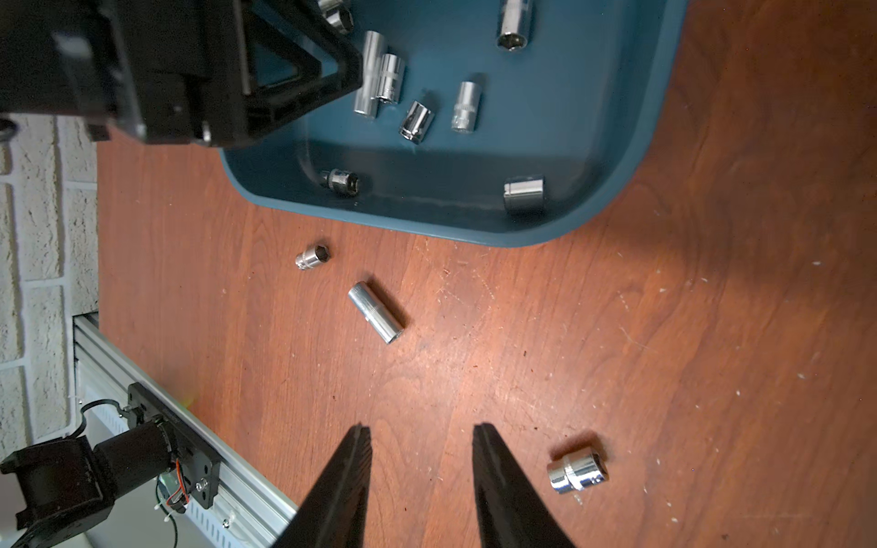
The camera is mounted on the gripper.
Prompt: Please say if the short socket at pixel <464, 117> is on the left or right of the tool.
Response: right

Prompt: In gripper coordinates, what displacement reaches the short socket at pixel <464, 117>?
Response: right 2.0 cm, up 8.2 cm and forward 14.1 cm

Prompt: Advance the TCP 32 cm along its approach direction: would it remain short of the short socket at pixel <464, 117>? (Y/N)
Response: N

